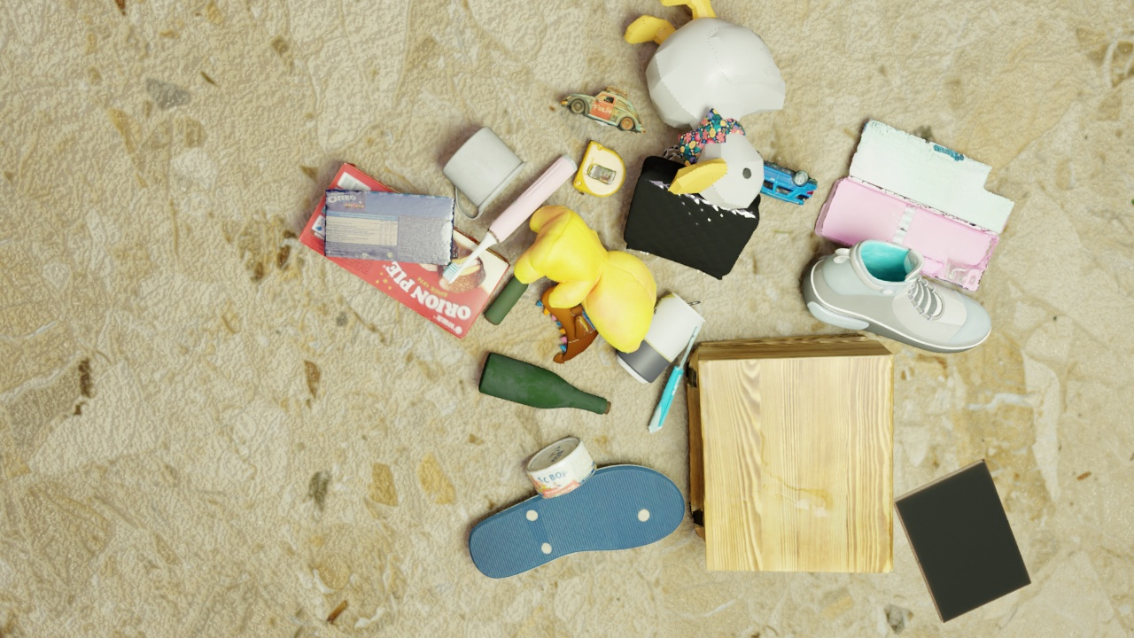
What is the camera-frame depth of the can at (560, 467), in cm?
106.7
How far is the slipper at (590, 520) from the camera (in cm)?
109.7
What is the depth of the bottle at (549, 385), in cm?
106.3
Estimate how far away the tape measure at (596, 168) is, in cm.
102.7
